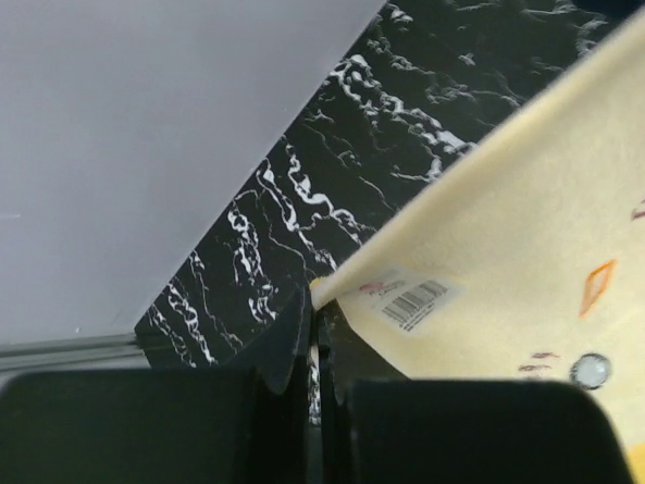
In this image, the depth of point (509, 20) is roughly 408 mm.
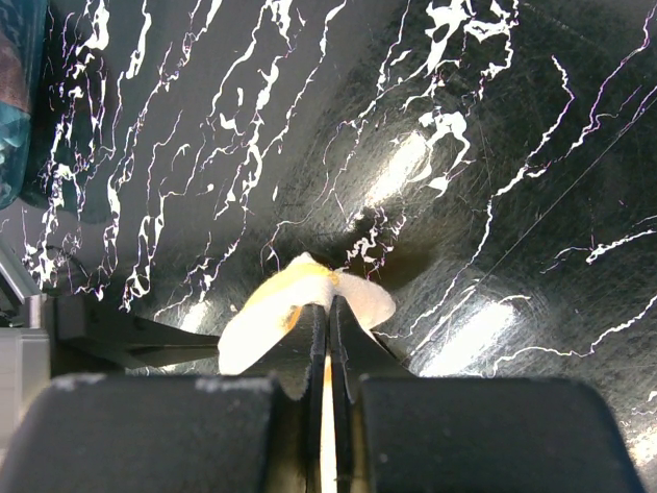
In this image, the depth of point (576, 275) is roughly 187 mm.
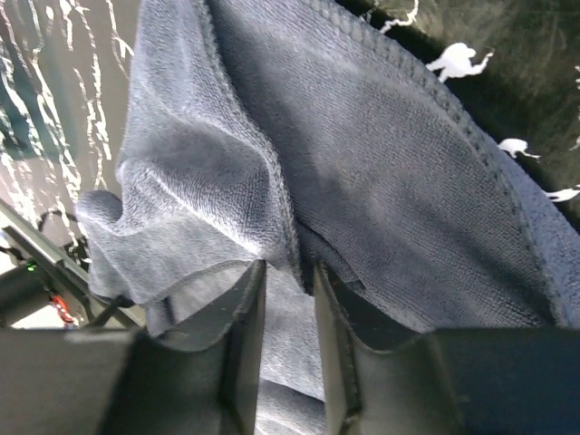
In this image, the depth of point (456, 263) is roughly 118 mm.
